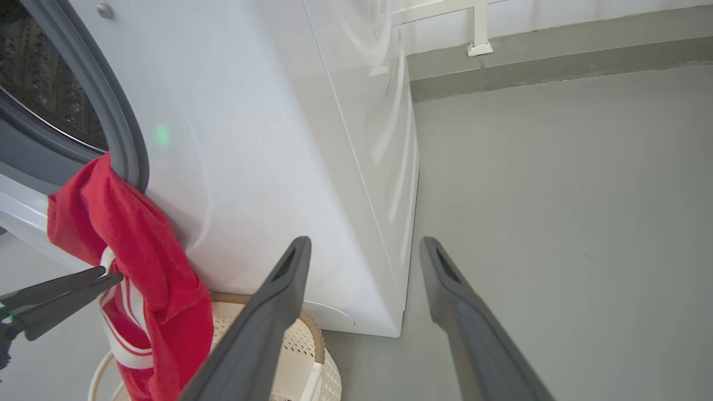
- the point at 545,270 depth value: 44.3 cm
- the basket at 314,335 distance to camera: 31.5 cm
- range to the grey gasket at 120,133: 21.6 cm
